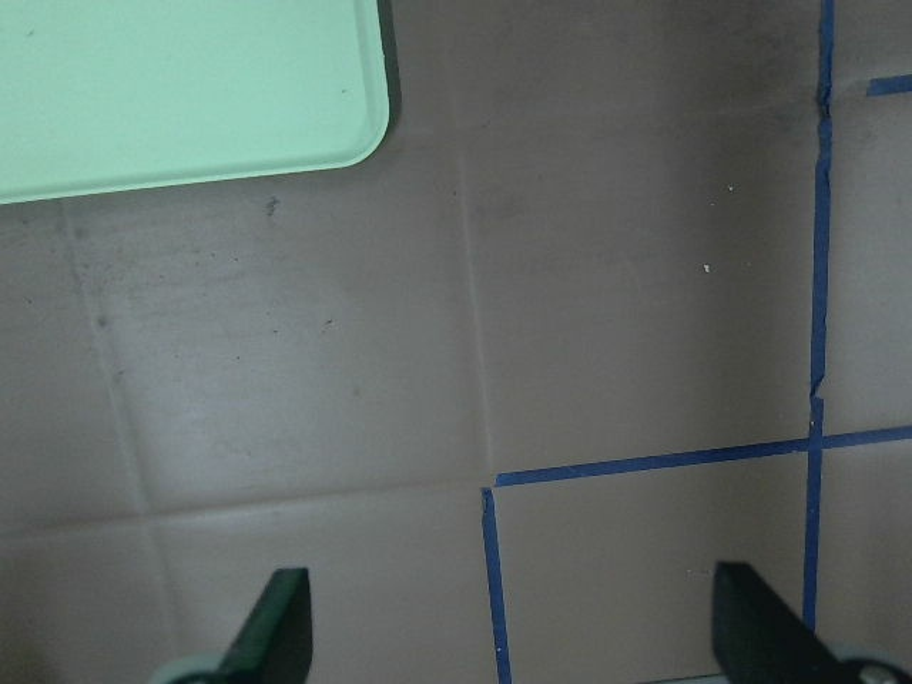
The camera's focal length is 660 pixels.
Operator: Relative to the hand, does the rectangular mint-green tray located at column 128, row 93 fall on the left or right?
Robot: left
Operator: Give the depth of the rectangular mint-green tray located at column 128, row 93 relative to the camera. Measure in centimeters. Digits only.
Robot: 39.3
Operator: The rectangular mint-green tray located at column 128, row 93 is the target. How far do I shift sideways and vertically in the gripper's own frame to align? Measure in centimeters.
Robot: left 21.1; up 18.2
